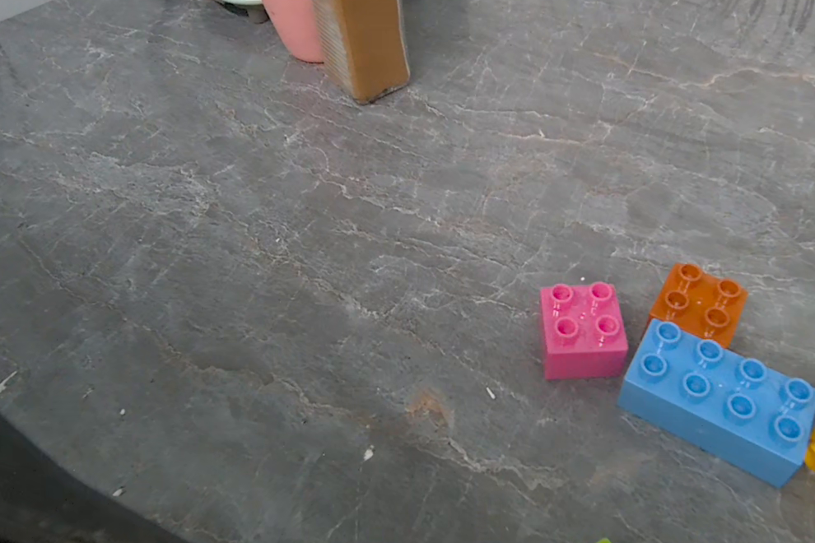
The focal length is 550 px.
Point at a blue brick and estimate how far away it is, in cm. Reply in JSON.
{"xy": [706, 394], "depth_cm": 19.7}
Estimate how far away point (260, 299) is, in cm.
25.8
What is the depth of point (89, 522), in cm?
9.0
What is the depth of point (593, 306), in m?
0.22
